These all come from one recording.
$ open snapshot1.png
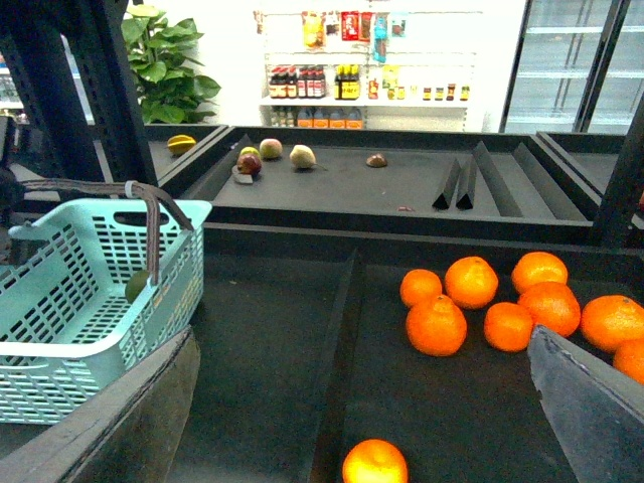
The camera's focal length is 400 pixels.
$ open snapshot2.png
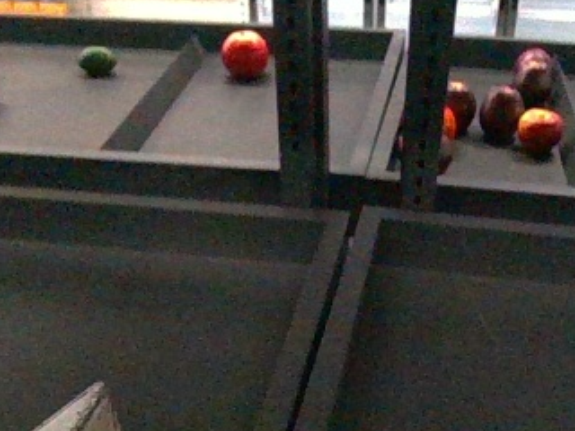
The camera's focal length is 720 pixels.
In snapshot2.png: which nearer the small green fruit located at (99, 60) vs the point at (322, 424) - the point at (322, 424)
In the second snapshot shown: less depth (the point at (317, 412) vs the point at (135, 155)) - the point at (317, 412)
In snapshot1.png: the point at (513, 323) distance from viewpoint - 61.5 centimetres
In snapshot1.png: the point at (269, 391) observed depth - 60.4 centimetres
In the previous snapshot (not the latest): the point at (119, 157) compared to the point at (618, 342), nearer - the point at (618, 342)
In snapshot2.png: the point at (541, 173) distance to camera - 108.3 centimetres
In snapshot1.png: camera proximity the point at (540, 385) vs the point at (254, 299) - the point at (540, 385)
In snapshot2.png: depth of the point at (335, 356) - 65.8 centimetres
